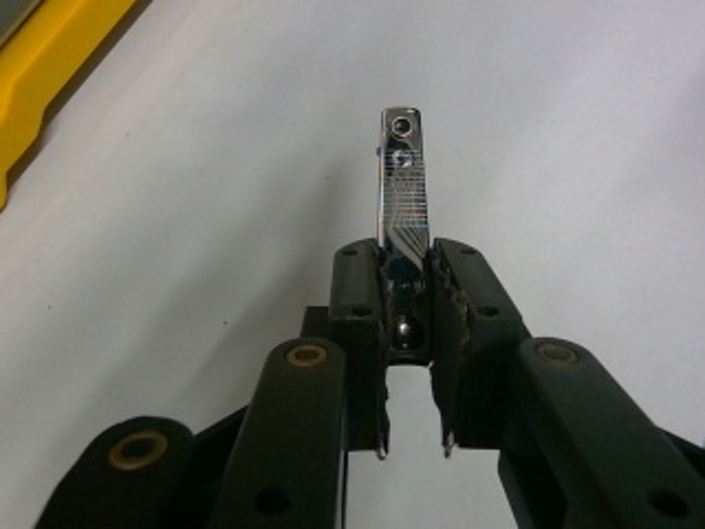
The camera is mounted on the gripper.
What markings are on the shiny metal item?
It has a row of fine parallel lines across it, with curved lines below them.

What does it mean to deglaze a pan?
Loosening browned bits with liquid

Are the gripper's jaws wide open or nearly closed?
Nearly closed

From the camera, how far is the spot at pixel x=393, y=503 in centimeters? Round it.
14

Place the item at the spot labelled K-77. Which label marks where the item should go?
K-77

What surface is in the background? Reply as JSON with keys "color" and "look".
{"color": "white", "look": "plain and smooth"}

